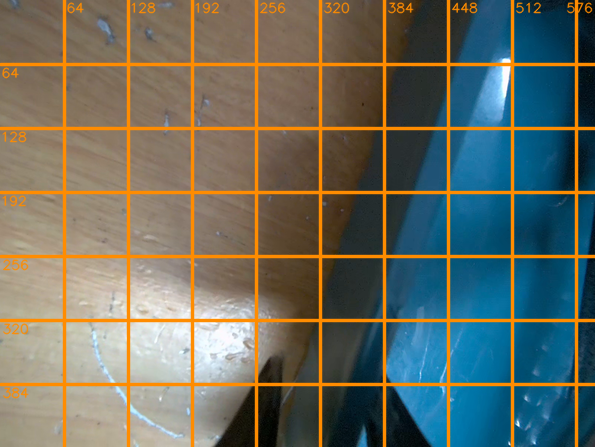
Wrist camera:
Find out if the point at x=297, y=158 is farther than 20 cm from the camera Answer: No.
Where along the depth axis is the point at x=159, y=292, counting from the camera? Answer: About 11.3 cm.
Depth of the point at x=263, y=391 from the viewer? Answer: About 7.5 cm.
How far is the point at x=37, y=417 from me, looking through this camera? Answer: About 11.3 cm.
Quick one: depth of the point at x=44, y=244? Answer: About 10.2 cm.
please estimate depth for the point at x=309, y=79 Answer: About 10.9 cm.
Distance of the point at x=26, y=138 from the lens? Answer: About 9.5 cm.
